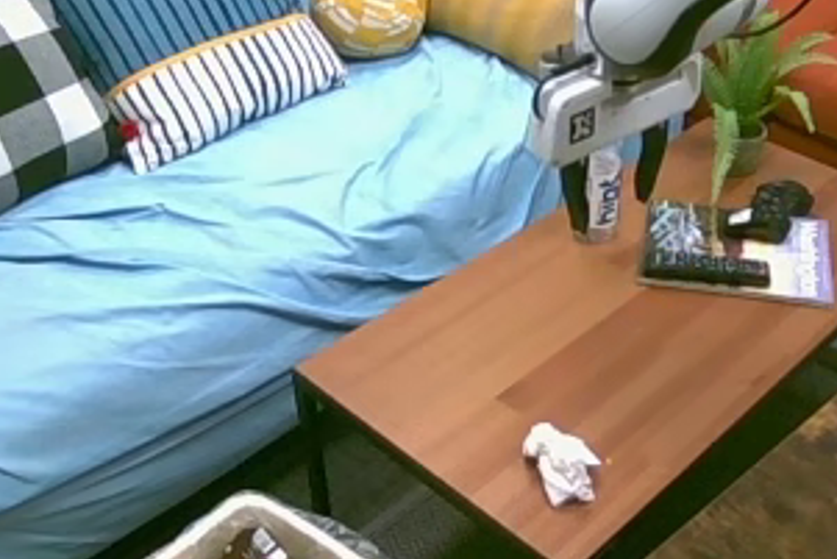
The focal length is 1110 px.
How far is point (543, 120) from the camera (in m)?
1.012
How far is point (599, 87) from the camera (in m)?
1.018
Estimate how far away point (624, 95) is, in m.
1.051
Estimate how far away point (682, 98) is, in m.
1.106
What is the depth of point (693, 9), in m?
0.826
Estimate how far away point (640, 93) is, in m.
1.062
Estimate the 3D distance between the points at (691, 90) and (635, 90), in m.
0.080
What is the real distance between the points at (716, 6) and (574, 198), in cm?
32.1
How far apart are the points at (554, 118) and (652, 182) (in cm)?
18.7
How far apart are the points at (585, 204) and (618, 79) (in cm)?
13.4
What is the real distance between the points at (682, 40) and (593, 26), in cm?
7.5
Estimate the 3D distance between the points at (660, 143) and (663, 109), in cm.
4.5
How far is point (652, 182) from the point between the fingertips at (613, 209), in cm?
5.0
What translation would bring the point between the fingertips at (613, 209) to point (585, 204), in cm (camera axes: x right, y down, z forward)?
-3.2, -0.4, -5.3
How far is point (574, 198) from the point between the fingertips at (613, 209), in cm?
6.4
